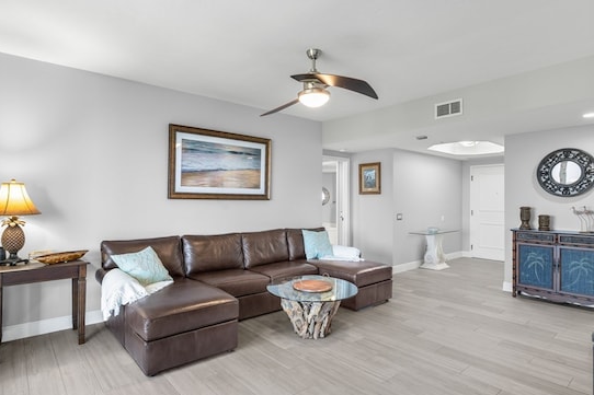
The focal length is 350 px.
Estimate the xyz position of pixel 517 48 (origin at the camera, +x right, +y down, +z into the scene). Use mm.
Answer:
(1930, -1303, 3032)

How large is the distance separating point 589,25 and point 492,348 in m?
2.74

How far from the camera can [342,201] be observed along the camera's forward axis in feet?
22.6

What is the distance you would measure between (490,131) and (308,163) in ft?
8.67

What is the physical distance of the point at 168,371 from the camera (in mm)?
2659

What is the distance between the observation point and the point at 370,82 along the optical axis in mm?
3874

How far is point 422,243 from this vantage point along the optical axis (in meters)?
6.85

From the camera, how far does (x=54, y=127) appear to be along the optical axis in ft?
11.3

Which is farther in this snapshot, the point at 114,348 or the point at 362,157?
the point at 362,157

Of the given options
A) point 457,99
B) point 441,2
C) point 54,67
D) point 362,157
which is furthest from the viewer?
point 362,157

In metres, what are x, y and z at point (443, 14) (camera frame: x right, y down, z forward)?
(1.05, -1.31, 2.49)

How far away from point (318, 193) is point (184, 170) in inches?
92.1

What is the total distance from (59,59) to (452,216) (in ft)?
23.9

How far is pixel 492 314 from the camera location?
13.2 ft

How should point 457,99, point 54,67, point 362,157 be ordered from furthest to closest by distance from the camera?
1. point 362,157
2. point 457,99
3. point 54,67

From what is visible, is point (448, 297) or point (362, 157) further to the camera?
point (362, 157)

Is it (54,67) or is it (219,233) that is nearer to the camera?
(54,67)

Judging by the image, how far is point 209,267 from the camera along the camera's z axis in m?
4.13

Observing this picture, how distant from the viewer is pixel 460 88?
406 cm

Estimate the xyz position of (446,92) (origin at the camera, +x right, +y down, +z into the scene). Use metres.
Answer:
(1.81, -1.28, 4.20)

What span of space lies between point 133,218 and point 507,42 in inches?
161

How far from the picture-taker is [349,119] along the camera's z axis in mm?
5430

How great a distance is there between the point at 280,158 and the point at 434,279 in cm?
323
